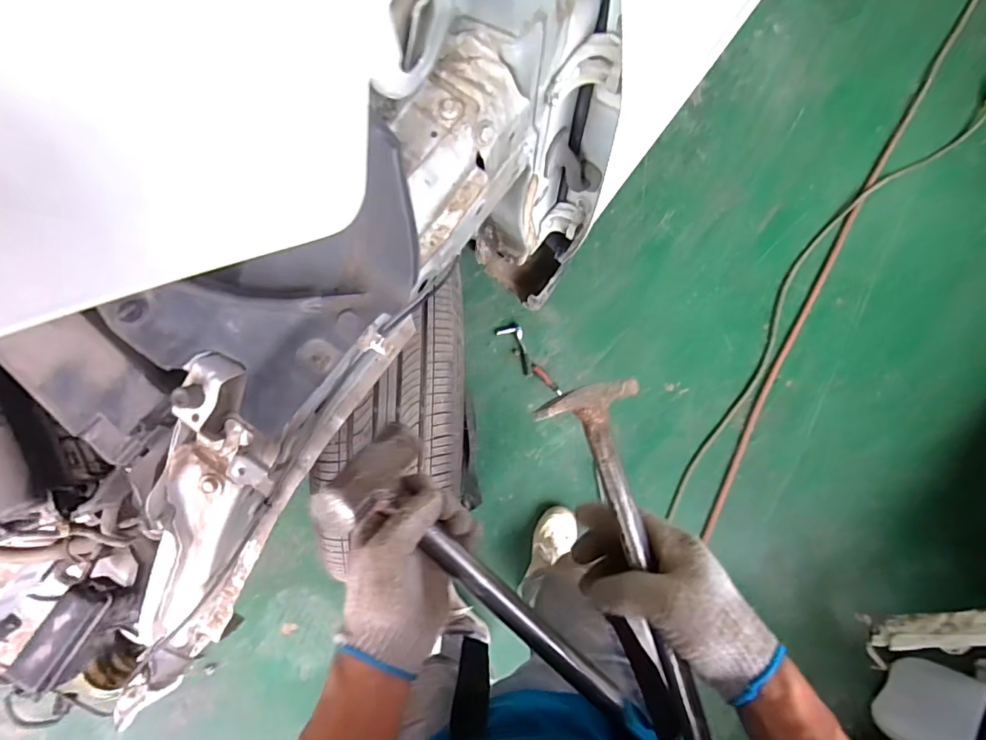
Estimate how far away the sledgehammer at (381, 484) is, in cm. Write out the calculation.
Opposite edges: (364, 447), (615, 714)
Actual size parallel to the image plane ~ 31.3 cm
Size in the image = sqrt((615 - 364)**2 + (714 - 447)**2) = 366 px
Focal length ~ 510 px
Distance = focal length * actual size / size in the image = 510 * 31.3 / 366 = 43.6 cm
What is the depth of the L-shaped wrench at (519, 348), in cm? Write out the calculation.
Opposite edges: (496, 328), (530, 374)
Actual size parallel to the image plane ~ 15.6 cm
Size in the image = sqrt((530 - 496)**2 + (374 - 328)**2) = 57 px
Distance = focal length * actual size / size in the image = 510 * 15.6 / 57 = 139.6 cm
